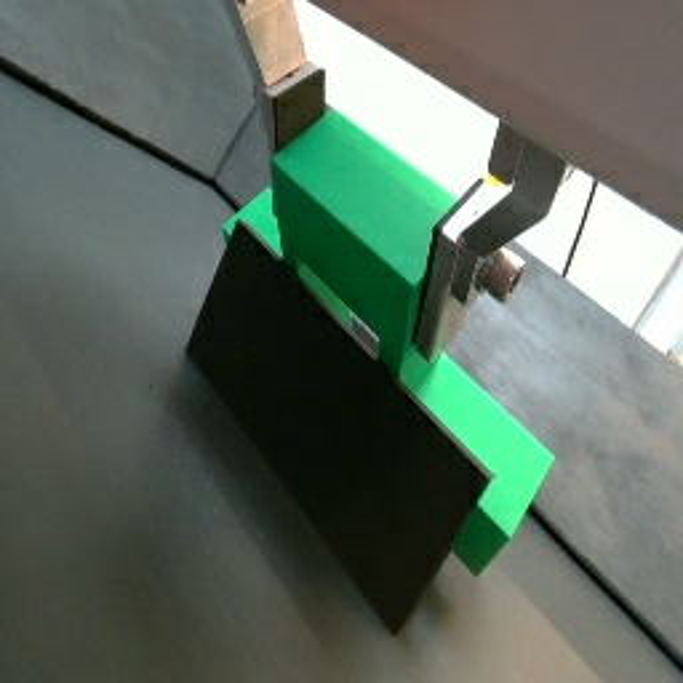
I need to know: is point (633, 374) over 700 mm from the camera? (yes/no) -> no
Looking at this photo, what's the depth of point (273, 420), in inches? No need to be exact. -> approx. 6 in
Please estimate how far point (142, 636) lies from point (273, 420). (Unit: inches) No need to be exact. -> approx. 3 in
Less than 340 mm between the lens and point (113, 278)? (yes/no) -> yes
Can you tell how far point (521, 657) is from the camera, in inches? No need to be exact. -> approx. 7 in
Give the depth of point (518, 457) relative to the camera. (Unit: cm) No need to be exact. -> approx. 15 cm
